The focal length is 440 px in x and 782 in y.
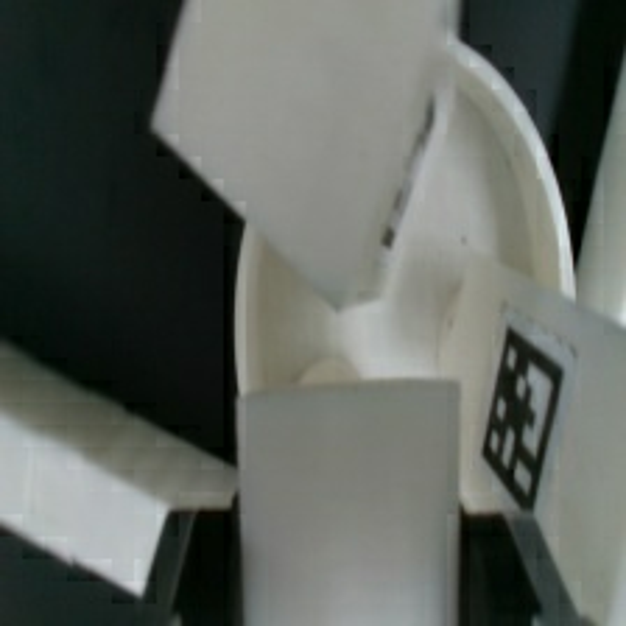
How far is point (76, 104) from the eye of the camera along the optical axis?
0.17 m

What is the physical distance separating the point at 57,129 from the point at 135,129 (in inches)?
1.22

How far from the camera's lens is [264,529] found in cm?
7.5

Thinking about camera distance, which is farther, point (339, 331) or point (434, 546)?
point (339, 331)

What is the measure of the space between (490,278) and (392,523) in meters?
0.06

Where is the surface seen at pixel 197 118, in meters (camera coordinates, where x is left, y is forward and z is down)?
(0.020, 0.072, -0.017)

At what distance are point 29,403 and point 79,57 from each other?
0.243ft

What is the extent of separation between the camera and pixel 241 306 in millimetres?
133

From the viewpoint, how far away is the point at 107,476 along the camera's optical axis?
146 millimetres

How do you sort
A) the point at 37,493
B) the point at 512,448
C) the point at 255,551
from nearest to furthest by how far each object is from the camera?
1. the point at 255,551
2. the point at 512,448
3. the point at 37,493

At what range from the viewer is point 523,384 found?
0.10m

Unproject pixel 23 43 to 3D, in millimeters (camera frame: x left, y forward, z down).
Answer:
(111, 167, -57)

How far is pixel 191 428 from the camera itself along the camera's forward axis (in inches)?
6.95

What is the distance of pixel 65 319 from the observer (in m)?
0.18

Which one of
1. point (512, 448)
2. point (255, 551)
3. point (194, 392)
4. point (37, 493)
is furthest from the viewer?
point (194, 392)

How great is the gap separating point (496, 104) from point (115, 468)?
0.14 meters

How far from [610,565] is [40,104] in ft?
0.64

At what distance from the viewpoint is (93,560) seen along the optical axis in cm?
14.9

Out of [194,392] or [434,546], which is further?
[194,392]

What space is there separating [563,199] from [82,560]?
18.0cm

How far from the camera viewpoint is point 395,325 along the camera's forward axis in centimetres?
15.5

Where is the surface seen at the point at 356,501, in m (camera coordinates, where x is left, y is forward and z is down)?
(-0.007, 0.075, 0.018)

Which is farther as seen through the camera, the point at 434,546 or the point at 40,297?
the point at 40,297
